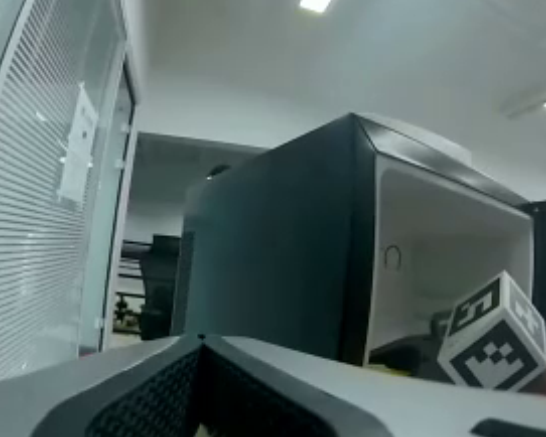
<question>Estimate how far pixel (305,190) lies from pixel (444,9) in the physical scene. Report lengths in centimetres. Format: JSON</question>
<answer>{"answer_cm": 328.1}</answer>
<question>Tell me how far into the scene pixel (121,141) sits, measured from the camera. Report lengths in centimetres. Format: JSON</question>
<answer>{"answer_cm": 236.2}</answer>
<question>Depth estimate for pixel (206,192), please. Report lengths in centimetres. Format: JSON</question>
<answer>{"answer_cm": 40.0}</answer>
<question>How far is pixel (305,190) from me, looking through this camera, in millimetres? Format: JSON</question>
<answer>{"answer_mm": 221}</answer>
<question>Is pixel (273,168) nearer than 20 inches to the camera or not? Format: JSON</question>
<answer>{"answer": true}</answer>
